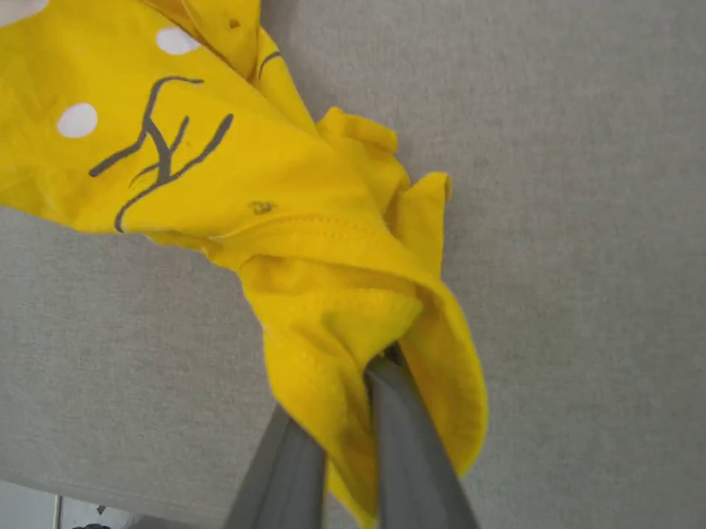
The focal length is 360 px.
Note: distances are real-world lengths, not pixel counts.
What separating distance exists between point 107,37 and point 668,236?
238mm

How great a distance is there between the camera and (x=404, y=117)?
0.180 m

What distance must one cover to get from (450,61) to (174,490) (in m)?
0.261

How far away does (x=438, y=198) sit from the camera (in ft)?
0.475

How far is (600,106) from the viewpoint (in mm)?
162

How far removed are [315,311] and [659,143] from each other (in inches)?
6.77

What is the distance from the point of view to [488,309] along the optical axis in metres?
0.156

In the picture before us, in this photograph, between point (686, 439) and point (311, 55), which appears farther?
point (311, 55)

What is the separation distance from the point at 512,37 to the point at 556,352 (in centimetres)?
15.4

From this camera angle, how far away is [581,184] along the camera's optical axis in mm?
156

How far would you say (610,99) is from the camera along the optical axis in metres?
0.162

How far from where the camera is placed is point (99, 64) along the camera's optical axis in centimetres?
13.6

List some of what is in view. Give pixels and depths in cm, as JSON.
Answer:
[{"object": "cloth", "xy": [252, 168], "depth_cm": 9.7}]

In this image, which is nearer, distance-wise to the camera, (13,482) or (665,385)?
(665,385)

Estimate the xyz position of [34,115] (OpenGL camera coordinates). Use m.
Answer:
(-0.126, 0.059, -0.139)

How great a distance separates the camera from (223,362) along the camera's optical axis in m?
0.182

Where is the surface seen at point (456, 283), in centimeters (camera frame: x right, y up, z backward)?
(4.5, -0.8, -16.0)

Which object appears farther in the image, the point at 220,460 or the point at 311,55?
the point at 311,55
